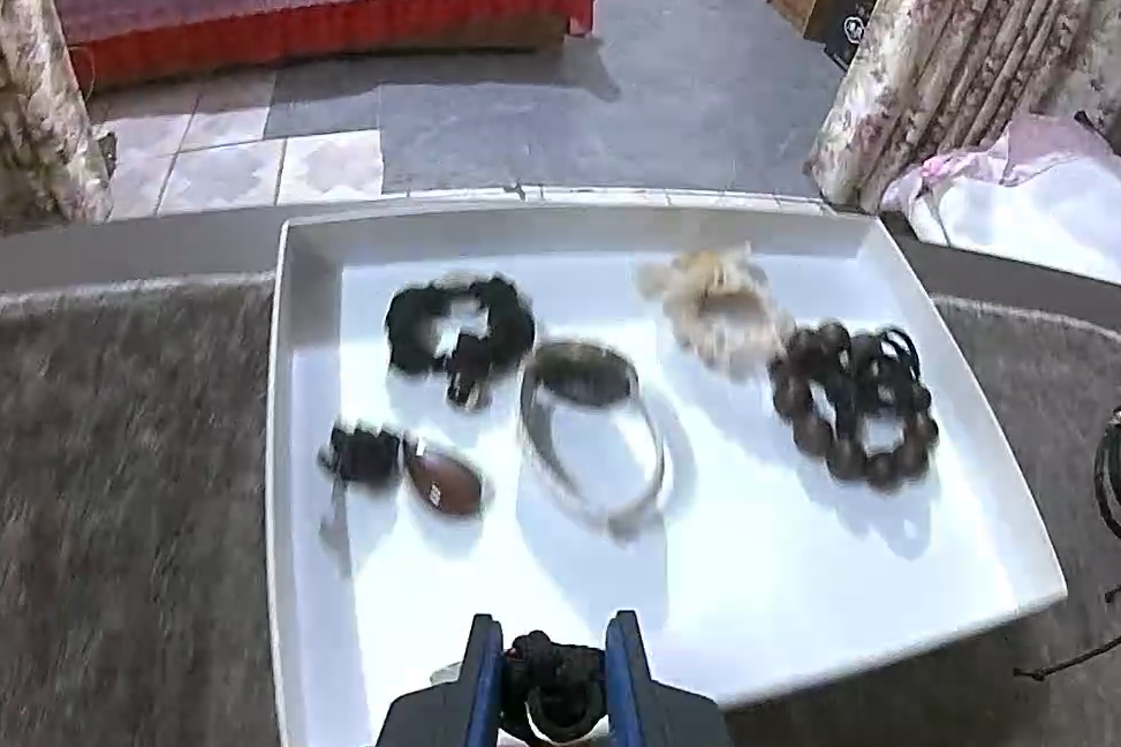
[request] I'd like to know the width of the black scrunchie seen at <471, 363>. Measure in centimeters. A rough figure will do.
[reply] ~6 cm.
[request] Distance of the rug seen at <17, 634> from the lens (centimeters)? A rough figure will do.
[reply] ~22 cm.
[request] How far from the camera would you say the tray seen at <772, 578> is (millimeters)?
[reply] ~285 mm.
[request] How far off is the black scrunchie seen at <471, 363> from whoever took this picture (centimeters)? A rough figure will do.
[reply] ~30 cm.
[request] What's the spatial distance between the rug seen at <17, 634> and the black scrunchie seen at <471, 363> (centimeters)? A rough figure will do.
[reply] ~23 cm.
